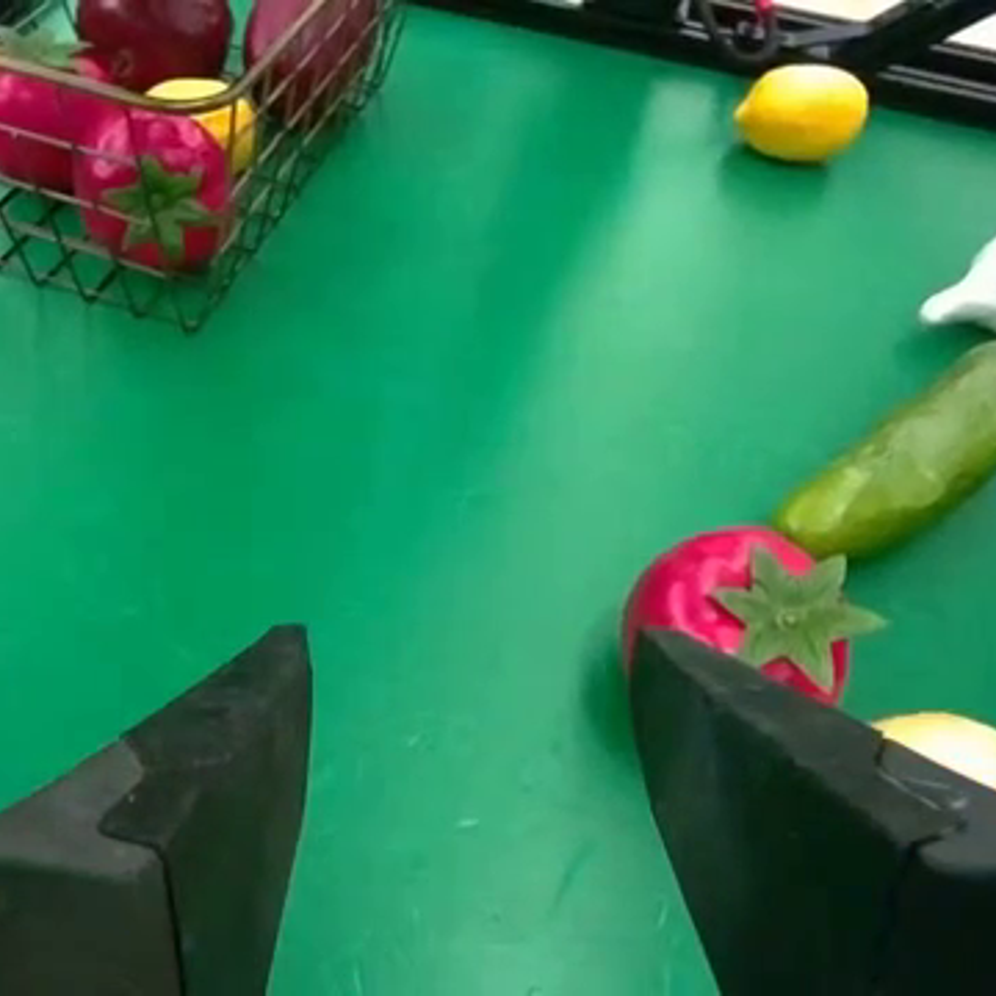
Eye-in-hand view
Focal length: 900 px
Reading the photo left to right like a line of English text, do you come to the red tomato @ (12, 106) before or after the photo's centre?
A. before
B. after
A
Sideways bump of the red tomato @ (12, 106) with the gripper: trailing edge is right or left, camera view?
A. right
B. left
A
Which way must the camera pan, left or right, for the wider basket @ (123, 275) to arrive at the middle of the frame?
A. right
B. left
B
